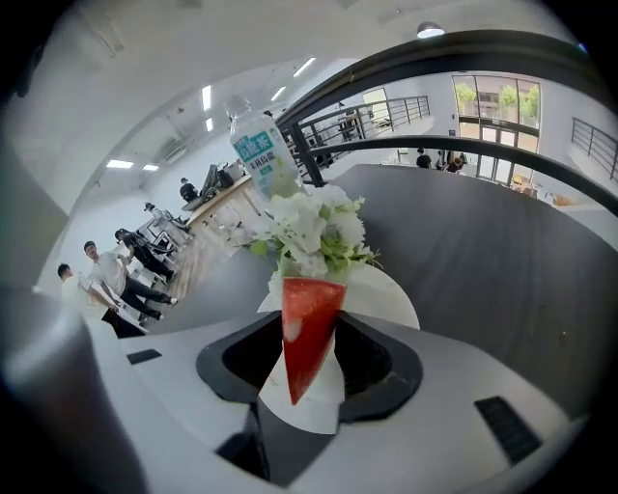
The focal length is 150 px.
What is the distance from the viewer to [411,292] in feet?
0.36

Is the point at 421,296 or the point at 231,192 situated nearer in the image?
the point at 421,296

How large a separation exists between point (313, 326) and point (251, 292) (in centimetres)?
13.5

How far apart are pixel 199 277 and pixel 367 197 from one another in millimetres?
2810

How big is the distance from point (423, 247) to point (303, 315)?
0.449 feet

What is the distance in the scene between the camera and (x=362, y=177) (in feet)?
0.99

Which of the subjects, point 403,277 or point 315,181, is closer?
point 403,277

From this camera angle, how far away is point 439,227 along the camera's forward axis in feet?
0.44

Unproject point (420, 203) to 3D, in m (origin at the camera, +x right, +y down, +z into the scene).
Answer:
(0.156, -0.055, 0.173)

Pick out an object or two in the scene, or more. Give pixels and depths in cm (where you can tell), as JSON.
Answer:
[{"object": "plate", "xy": [386, 290]}, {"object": "slice", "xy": [307, 323], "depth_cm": 8.1}]

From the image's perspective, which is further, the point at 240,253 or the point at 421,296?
the point at 240,253

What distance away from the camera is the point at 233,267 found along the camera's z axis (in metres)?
0.25

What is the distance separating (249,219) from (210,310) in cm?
280.1

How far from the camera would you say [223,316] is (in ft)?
0.58

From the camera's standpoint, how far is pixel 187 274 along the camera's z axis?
94.54 inches

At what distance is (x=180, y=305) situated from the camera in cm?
23.7

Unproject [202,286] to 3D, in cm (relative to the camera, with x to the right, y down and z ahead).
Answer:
(-21.4, 8.8, 24.8)

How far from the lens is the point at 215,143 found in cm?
461.8
